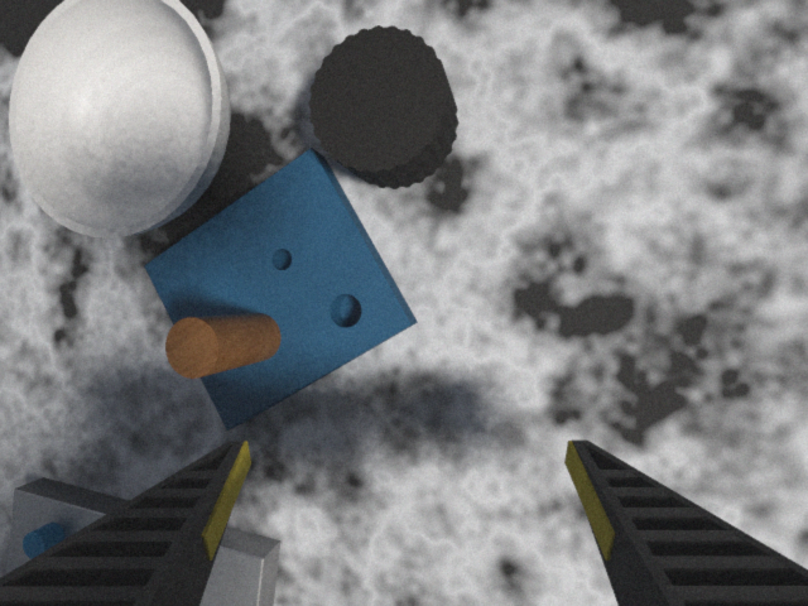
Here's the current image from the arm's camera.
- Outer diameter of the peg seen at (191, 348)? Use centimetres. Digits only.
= 1.7
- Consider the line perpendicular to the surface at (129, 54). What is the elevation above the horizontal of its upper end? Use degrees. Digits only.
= 46
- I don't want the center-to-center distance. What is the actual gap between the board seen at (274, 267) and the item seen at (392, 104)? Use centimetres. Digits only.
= 0.6
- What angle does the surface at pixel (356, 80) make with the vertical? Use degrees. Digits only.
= 90
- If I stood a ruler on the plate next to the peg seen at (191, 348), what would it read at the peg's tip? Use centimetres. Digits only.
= 3.5
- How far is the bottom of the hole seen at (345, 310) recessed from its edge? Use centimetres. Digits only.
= 0.9
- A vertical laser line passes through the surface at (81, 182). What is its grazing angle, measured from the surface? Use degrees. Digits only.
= 37
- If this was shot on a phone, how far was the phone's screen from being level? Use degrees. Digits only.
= 13
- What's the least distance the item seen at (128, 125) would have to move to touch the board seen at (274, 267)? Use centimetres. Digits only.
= 0.7
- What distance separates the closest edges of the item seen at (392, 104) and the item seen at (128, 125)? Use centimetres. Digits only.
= 2.8
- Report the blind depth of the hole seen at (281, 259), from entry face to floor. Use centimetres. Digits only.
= 0.8
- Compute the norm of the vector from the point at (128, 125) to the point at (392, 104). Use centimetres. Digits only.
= 11.1
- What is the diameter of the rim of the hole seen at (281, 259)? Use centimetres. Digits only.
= 0.7
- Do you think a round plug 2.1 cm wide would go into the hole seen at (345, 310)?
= no
